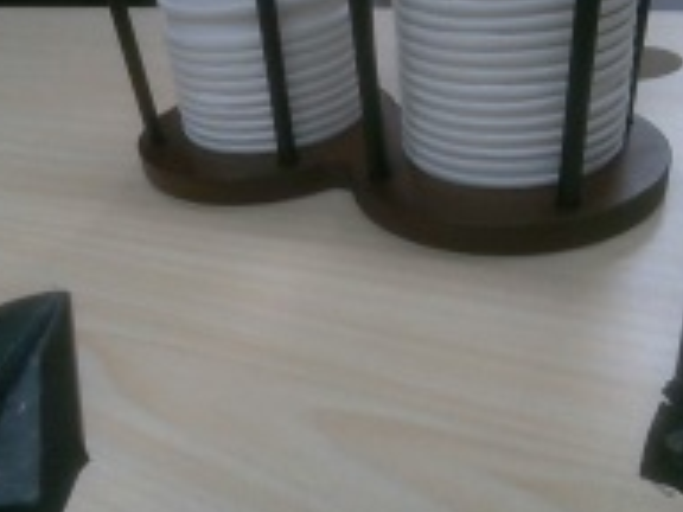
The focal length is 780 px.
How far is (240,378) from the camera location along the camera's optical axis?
0.665 feet

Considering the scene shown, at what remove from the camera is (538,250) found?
0.23 meters

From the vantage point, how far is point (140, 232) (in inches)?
10.87

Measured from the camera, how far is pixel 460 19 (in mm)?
226

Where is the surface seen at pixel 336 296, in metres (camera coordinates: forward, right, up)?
(0.230, -0.002, -0.012)

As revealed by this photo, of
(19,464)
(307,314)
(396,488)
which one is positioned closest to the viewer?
(19,464)

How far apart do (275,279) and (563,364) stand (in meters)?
0.09

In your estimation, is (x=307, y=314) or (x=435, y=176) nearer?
(x=307, y=314)

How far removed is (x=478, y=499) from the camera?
16.2 centimetres

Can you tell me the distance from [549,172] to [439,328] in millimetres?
67

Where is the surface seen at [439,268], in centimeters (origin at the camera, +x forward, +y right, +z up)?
(23.6, 2.9, -0.4)

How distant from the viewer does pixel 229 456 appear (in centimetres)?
17.9

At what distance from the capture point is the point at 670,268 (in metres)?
0.22

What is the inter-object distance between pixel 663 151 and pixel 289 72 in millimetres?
130

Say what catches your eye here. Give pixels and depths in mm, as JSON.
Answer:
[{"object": "rack", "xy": [403, 183], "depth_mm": 262}]

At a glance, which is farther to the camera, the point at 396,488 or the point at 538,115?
the point at 538,115

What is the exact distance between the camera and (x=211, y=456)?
0.18 m

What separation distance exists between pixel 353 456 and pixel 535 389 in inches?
1.86
